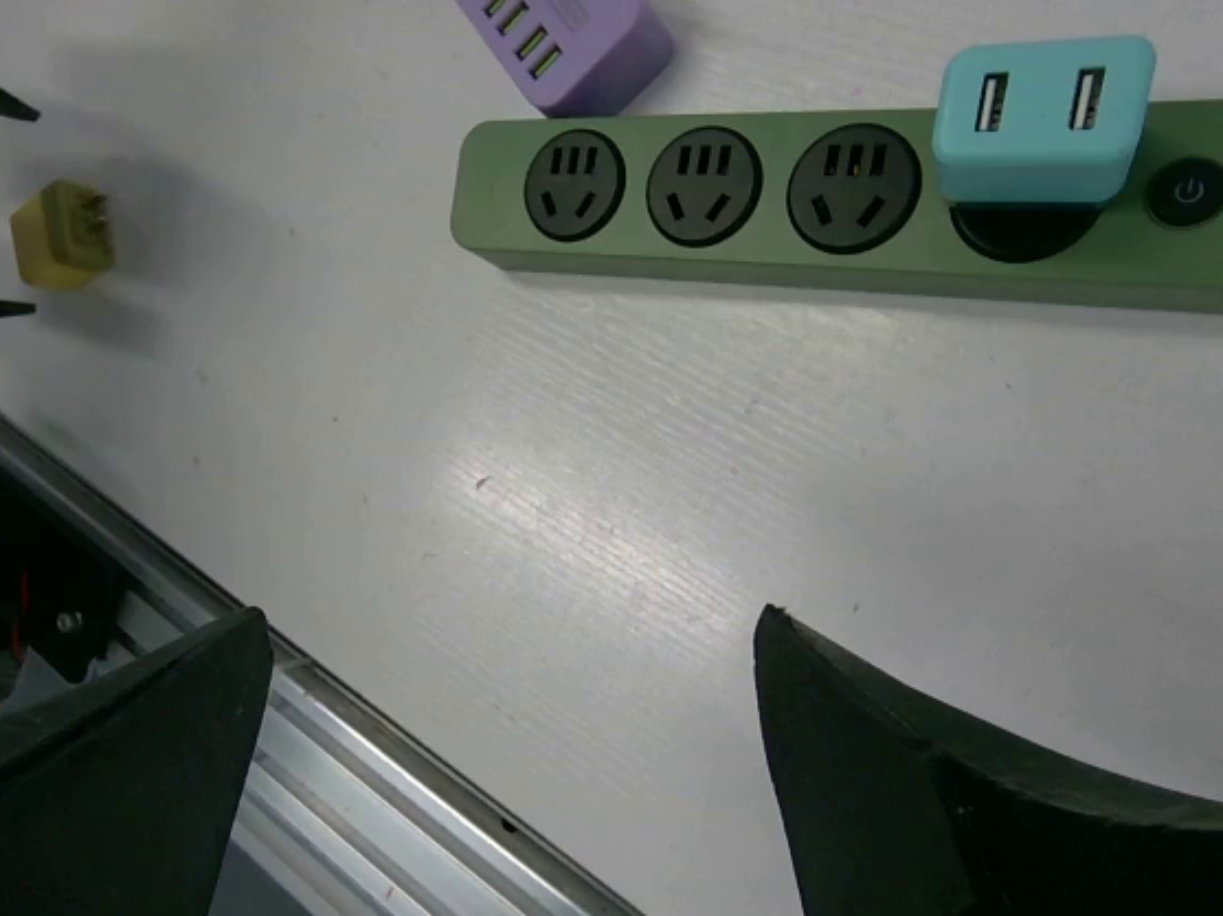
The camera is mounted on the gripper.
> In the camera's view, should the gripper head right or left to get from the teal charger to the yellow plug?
left
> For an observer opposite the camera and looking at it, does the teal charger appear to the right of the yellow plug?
no
